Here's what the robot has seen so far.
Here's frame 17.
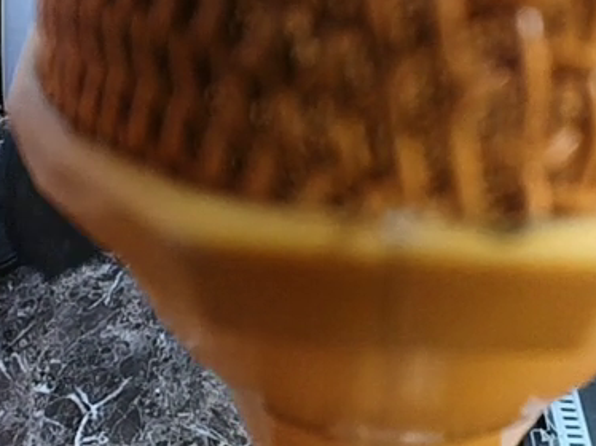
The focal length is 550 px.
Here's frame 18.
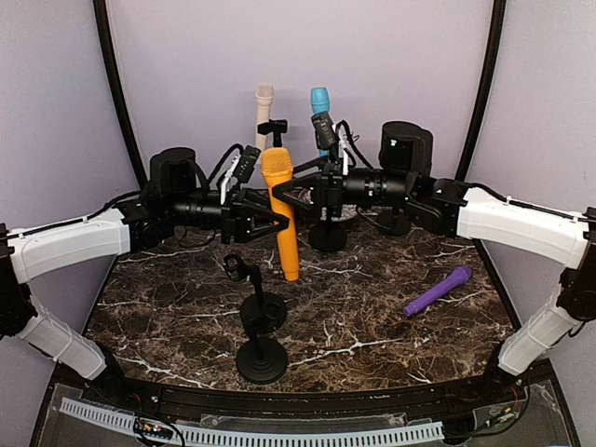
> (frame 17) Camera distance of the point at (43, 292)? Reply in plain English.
Close to 19.6 inches.
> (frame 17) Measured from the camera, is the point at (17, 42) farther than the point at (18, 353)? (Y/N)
Y
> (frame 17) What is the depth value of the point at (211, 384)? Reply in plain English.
The depth is 18.2 inches.
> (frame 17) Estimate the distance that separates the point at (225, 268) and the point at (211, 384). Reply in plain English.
approx 17.4 inches
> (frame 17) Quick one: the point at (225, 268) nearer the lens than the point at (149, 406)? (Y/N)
Y
